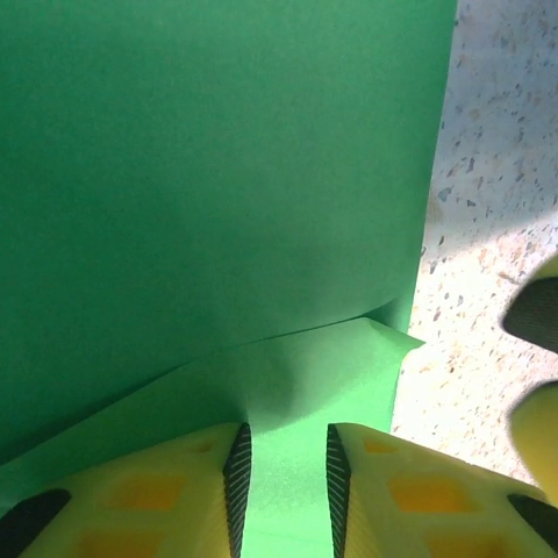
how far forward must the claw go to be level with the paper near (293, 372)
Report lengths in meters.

0.005 meters

